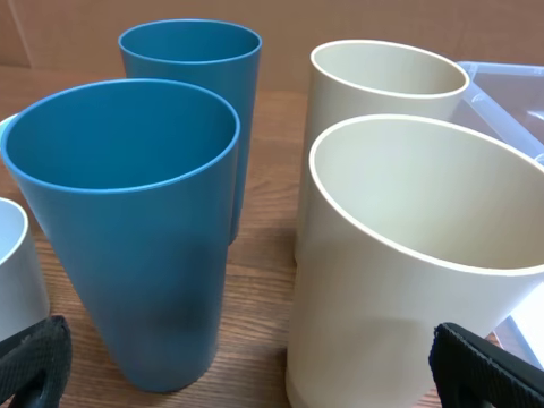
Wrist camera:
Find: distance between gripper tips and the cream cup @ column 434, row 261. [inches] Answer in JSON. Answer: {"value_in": 2.1}
